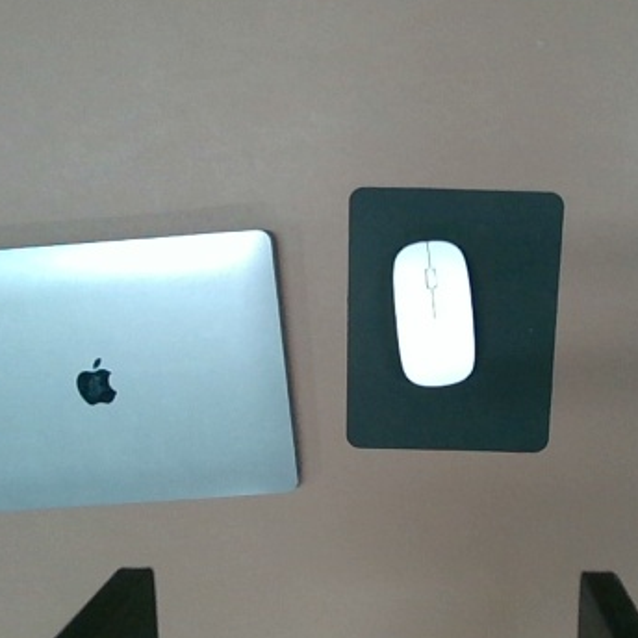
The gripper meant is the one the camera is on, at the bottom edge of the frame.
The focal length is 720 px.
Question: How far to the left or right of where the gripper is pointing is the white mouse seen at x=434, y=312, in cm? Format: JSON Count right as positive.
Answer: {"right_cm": 2.7}

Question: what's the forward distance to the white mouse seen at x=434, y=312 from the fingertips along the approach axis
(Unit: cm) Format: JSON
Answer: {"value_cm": 38.0}

